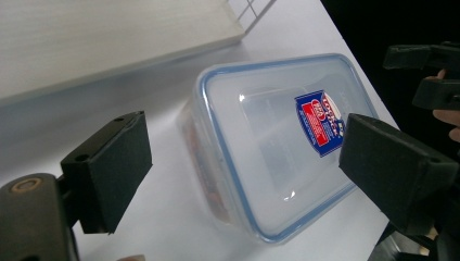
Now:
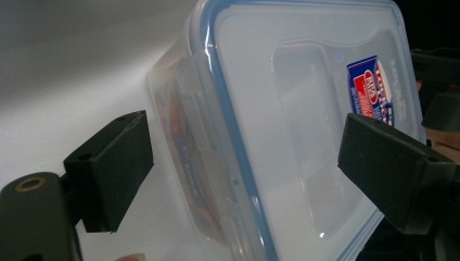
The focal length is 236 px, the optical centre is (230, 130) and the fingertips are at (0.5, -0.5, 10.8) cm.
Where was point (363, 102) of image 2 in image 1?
[312, 119]
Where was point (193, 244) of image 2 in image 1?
[208, 223]
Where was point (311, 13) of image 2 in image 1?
[269, 72]
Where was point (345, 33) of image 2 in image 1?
[297, 80]
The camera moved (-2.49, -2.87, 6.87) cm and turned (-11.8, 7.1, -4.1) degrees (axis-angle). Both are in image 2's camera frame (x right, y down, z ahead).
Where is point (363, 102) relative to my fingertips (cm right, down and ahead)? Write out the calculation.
In image 1: (312, 119)
Lens distortion: small
Without the rotation = (312, 119) rotated by (11.8, -7.1, 4.1) degrees = (284, 75)
Shift in x = 284 - 363 = -79 px
Pixels from centre = 284 - 230 = 54 px
Depth = (focal length * move right - pixels from centre * move ahead) / shift = (236 * (-2.49) - 54 * 6.87) / (-79) = (-587.64 - 370.98) / (-79) = -958.62 / (-79) = 12.1 cm
Right of the camera = (x - centre x) * depth / focal length = (363 - 230) * 12.1 / 236 = 6.8 cm
Down from the camera = (y - centre y) * depth / focal length = (102 - 130) * 12.1 / 236 = -1.4 cm
From the fingertips = (right, down, depth) - fingertips = (6.8, -1.4, 12.1) - (0.5, -0.5, 10.8) = (6.3, -0.9, 1.3) cm
Is that point where the fingertips would close? no
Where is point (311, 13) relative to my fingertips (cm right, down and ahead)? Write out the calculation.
In image 1: (269, 72)
Lens distortion: small
Without the rotation = (269, 72) rotated by (11.8, -7.1, 4.1) degrees = (247, 20)
Shift in x = 247 - 311 = -64 px
Pixels from centre = 247 - 230 = 17 px
Depth = (focal length * move right - pixels from centre * move ahead) / shift = (236 * (-2.49) - 17 * 6.87) / (-64) = (-587.64 - 116.79) / (-64) = -704.43 / (-64) = 11.0 cm
Right of the camera = (x - centre x) * depth / focal length = (311 - 230) * 11.0 / 236 = 3.8 cm
Down from the camera = (y - centre y) * depth / focal length = (13 - 130) * 11.0 / 236 = -5.5 cm
From the fingertips = (right, down, depth) - fingertips = (3.8, -5.5, 11.0) - (0.5, -0.5, 10.8) = (3.3, -5.0, 0.2) cm
Is that point where the fingertips would close? no
